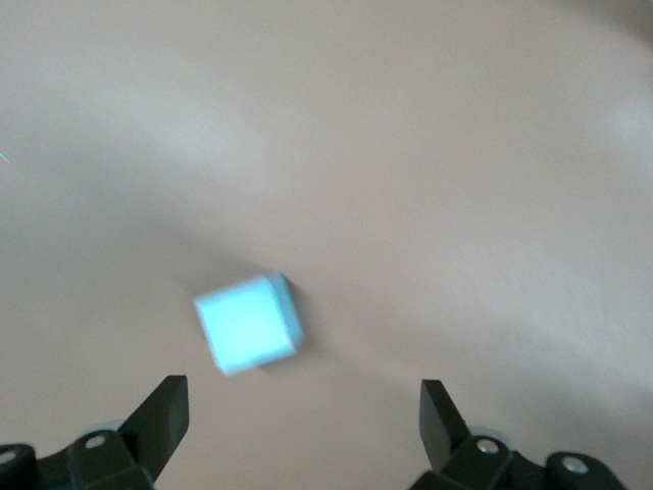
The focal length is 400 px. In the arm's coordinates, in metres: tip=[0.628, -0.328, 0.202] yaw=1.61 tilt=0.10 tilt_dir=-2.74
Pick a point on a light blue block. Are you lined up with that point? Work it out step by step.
Light blue block: at (247, 322)
Where the gripper would land: (327, 317)
Gap right in the image ≈ -0.060 m
Gap up in the image ≈ 0.006 m
Image right, in the arm's axes = (cos(yaw), sin(yaw)) = (cos(1.61), sin(1.61)) = (-0.039, 0.999)
Image up, in the arm's axes = (-sin(yaw), cos(yaw)) = (-0.999, -0.039)
Move = gap right × image right + gap up × image up = -0.060 × (-0.039, 0.999) + 0.006 × (-0.999, -0.039) = (-0.004, -0.060) m
New position = tip + move = (0.628, -0.328) + (-0.004, -0.060) = (0.624, -0.388) m
Distance to move = √((-0.004)² + (-0.060)²) = 0.060 m
Lined up (within 0.02 m)? 0.060 ≥ 0.02, so no
